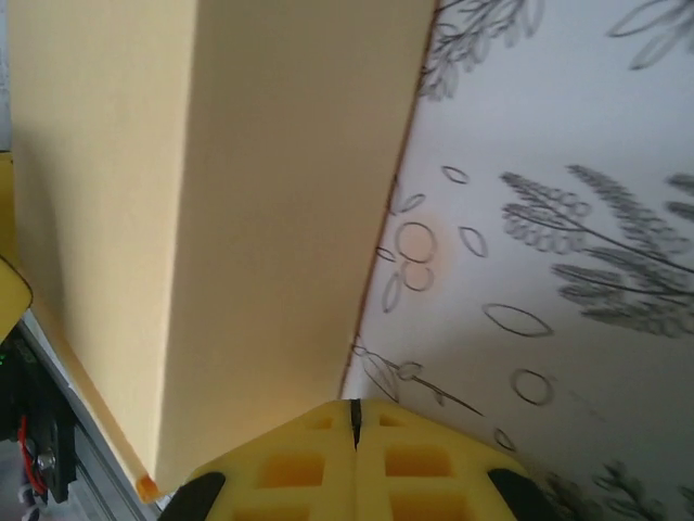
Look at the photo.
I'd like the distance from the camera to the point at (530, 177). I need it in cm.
about 7 cm
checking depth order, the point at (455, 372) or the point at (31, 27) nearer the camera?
the point at (455, 372)
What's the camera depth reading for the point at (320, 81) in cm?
about 7 cm
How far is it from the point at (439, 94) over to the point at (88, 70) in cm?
about 6 cm
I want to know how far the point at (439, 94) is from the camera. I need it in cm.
about 7 cm
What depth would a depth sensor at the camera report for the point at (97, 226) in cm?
about 8 cm
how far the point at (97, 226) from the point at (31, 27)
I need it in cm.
about 6 cm
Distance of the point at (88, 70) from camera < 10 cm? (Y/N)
Y
